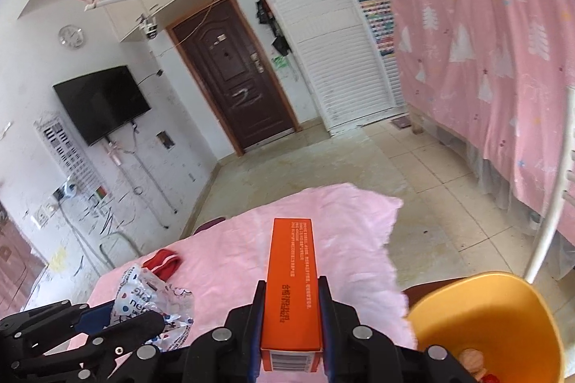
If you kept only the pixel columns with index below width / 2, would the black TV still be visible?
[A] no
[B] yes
[B]
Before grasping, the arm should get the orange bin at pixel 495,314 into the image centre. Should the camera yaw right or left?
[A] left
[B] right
[B]
